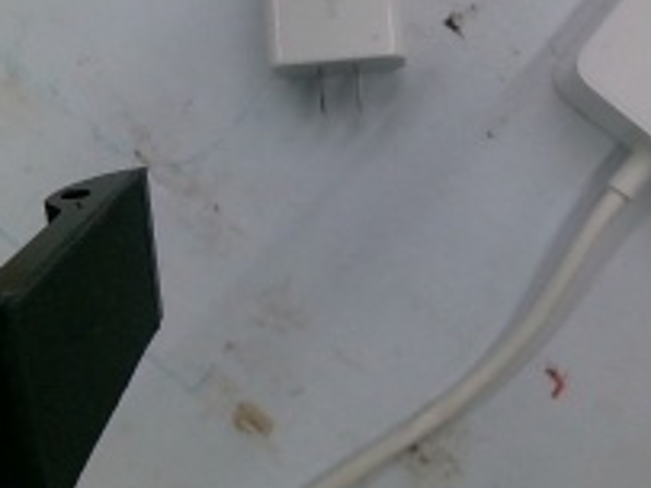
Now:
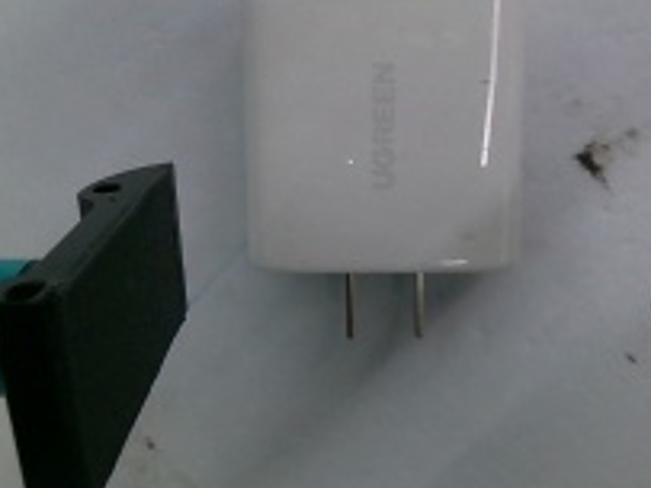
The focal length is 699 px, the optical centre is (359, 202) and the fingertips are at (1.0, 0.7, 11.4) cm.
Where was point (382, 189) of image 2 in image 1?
[331, 19]
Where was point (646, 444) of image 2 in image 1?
[505, 187]
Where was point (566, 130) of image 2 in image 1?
[437, 8]
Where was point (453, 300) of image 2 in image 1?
[384, 106]
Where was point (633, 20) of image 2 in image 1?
out of view
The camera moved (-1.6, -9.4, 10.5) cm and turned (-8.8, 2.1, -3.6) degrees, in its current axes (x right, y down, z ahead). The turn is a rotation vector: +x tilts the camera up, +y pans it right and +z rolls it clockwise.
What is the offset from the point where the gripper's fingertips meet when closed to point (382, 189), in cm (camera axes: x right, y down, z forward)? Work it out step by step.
In image 1: (331, 19)
Lens distortion: small
Corrected for the turn = (331, 19) rotated by (8.8, -2.1, 3.6) degrees = (319, -104)
Shift in y = -104 - 189 = -293 px
Pixels from centre = -104 - 202 = -306 px
Depth = (focal length * move down - pixels from centre * move ahead) / shift = (699 * (-9.4) - (-306) * 10.5) / (-293) = (-6570.6 - (-3213)) / (-293) = -3357.6 / (-293) = 11.5 cm
Right of the camera = (x - centre x) * depth / focal length = (382 - 359) * 11.5 / 699 = 0.4 cm
Down from the camera = (y - centre y) * depth / focal length = (189 - 202) * 11.5 / 699 = -0.2 cm
Offset = (right, down, depth) - fingertips = (0.4, -0.2, 11.5) - (1.0, 0.7, 11.4) = (-0.6, -0.9, 0.1) cm
Would closing now pinch that exact spot? yes
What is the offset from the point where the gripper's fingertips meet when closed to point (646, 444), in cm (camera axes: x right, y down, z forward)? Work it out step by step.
In image 1: (505, 187)
Lens distortion: small
Corrected for the turn = (505, 187) rotated by (8.8, -2.1, 3.6) degrees = (484, 87)
Shift in y = 87 - 444 = -357 px
Pixels from centre = 87 - 202 = -115 px
Depth = (focal length * move down - pixels from centre * move ahead) / shift = (699 * (-9.4) - (-115) * 10.5) / (-357) = (-6570.6 - (-1207.5)) / (-357) = -5363.1 / (-357) = 15.0 cm
Right of the camera = (x - centre x) * depth / focal length = (646 - 359) * 15.0 / 699 = 6.2 cm
Down from the camera = (y - centre y) * depth / focal length = (444 - 202) * 15.0 / 699 = 5.2 cm
Offset = (right, down, depth) - fingertips = (6.2, 5.2, 15.0) - (1.0, 0.7, 11.4) = (5.2, 4.5, 3.6) cm
Would closing now pinch that exact spot? no
